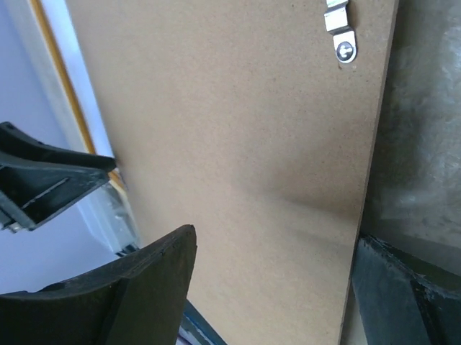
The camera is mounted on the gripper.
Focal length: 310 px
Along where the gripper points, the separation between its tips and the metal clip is 2.4 cm.
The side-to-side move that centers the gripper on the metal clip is 2.2 cm to the right.
